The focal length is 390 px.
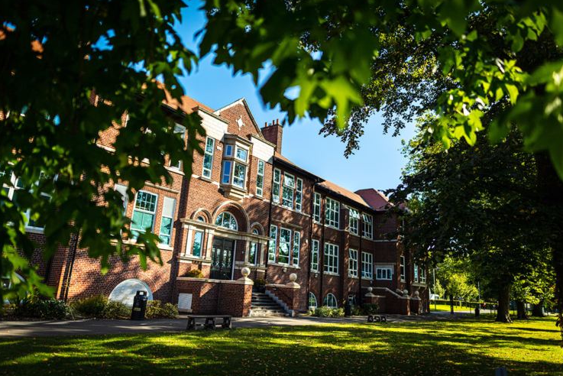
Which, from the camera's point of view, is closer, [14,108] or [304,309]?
[14,108]

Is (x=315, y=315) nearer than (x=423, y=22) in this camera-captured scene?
No

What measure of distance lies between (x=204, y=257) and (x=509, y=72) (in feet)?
55.8

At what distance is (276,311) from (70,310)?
10.4m

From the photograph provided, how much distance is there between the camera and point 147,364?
6743mm

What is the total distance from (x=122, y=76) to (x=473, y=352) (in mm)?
11673

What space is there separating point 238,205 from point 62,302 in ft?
33.3

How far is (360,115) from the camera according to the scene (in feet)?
40.8

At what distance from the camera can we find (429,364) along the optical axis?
8.83 meters

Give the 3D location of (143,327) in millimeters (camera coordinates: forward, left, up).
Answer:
(11870, 4168, -4201)

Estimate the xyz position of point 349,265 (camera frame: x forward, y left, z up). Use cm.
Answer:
(3122, -536, -612)

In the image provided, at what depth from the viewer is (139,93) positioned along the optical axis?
3.59m

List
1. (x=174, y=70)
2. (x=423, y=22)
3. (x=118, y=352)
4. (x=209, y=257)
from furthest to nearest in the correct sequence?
1. (x=209, y=257)
2. (x=118, y=352)
3. (x=174, y=70)
4. (x=423, y=22)

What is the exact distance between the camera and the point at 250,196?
2233 cm

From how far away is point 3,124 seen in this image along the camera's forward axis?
120 inches

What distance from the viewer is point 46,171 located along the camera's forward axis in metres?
3.23

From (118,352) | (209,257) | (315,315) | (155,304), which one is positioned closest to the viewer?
(118,352)

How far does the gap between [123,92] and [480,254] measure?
8.01 metres

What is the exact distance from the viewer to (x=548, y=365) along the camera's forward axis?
9314mm

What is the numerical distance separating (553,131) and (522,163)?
456 inches

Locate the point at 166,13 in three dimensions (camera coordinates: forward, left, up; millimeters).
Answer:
(2885, 840, 1279)

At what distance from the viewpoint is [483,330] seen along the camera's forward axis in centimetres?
1940
